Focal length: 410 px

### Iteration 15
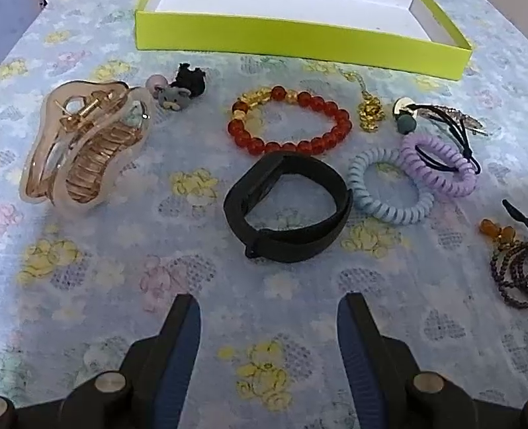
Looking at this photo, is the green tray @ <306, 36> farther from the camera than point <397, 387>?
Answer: Yes
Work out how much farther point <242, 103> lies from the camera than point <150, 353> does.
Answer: 0.159 m
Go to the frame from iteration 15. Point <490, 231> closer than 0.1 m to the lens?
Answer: No

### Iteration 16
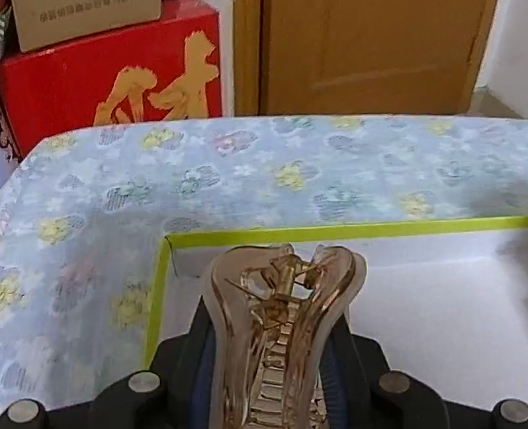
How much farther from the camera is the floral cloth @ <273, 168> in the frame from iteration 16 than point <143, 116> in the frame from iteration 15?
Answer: 0.063 m
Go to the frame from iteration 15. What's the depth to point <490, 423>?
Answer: 0.068 m

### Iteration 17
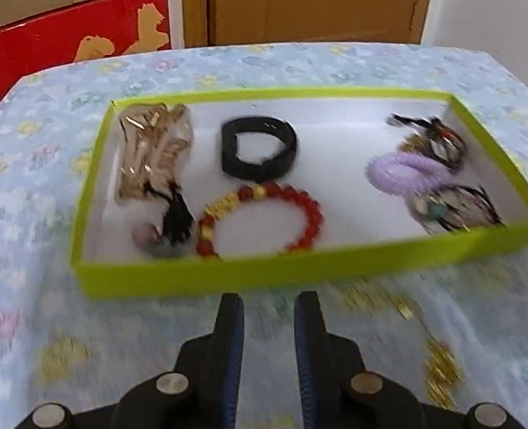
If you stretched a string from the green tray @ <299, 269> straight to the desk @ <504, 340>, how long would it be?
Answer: 0.123 m
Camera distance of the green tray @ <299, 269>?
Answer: 0.201 m
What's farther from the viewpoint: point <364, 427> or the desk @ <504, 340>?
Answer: The desk @ <504, 340>
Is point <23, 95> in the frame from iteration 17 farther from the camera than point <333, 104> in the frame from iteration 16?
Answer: No
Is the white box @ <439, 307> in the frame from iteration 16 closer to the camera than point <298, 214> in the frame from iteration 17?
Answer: Yes

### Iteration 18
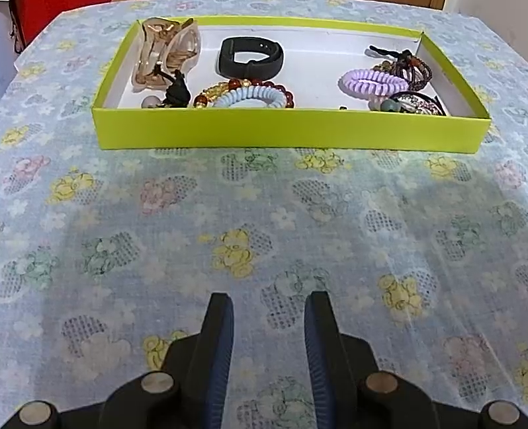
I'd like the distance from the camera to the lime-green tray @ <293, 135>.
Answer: 0.259 m
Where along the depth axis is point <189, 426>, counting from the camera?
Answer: 0.071 m
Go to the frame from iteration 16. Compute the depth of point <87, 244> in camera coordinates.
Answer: 0.239 m
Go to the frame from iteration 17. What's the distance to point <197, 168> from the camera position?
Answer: 0.274 m
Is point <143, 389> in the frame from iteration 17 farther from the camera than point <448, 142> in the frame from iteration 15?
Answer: No
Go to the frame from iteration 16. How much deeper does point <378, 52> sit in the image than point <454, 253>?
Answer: 0.780 m
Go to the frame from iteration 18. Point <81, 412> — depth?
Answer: 0.074 m
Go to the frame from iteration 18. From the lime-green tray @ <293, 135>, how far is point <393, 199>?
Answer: 0.075 m
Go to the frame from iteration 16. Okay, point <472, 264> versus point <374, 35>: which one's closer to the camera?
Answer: Point <472, 264>
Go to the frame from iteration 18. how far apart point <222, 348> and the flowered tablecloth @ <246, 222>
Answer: 0.130 m
